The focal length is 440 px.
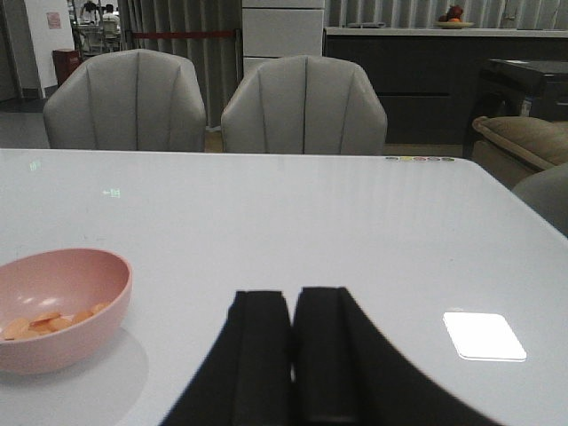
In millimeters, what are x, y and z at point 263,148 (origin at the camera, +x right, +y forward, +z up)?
(-56, 1336, 165)

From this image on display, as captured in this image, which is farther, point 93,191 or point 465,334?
point 93,191

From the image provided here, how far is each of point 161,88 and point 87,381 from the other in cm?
116.3

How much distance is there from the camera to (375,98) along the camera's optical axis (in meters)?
1.25

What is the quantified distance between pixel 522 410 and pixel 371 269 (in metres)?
0.21

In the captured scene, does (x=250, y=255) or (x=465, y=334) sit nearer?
(x=465, y=334)

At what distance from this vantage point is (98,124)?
54.68 inches

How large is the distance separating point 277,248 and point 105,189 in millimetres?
345

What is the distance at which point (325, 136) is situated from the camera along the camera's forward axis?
1337mm

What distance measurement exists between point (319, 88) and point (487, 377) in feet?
3.59

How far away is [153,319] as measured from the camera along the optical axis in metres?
0.41

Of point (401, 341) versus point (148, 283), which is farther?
point (148, 283)

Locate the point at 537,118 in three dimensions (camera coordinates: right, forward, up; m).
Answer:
(0.961, 1.656, 0.316)

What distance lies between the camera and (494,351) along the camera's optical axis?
0.38m

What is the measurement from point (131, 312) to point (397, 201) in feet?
1.43

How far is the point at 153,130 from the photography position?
55.16 inches

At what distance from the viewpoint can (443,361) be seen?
37.0 centimetres

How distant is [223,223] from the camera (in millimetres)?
611

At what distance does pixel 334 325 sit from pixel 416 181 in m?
0.71

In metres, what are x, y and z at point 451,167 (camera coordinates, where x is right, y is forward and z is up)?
(0.329, 0.851, 0.069)

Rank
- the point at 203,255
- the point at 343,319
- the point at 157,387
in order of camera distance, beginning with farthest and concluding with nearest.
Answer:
the point at 203,255, the point at 157,387, the point at 343,319

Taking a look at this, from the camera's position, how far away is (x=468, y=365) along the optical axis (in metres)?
0.37

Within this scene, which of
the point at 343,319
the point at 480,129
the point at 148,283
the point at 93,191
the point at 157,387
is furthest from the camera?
the point at 480,129
